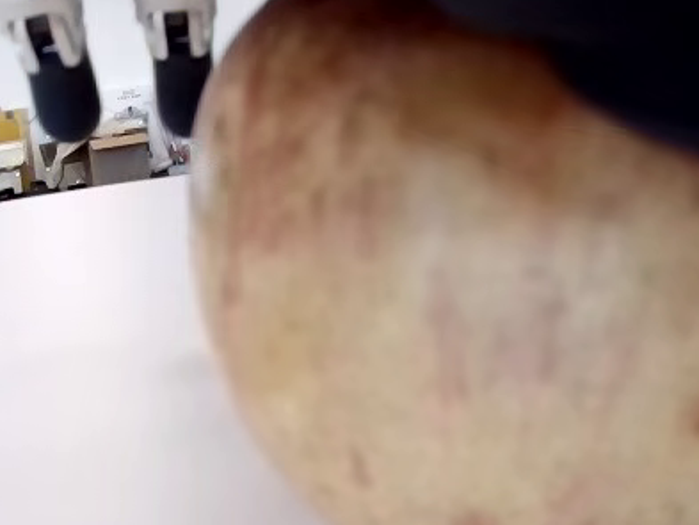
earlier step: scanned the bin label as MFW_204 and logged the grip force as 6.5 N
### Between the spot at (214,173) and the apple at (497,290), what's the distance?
Roughly 0.028 m in a straight line.

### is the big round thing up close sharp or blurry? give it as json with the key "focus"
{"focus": "blurry"}

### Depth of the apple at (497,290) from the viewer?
The depth is 0.050 m.

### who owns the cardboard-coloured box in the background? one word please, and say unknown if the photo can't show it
unknown

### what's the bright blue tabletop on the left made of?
the tabletop on the left is white, not bright blue, and i can't tell what it's made of.

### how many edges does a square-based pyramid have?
eight edges

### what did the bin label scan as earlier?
the bin label scanned as MFW_204.

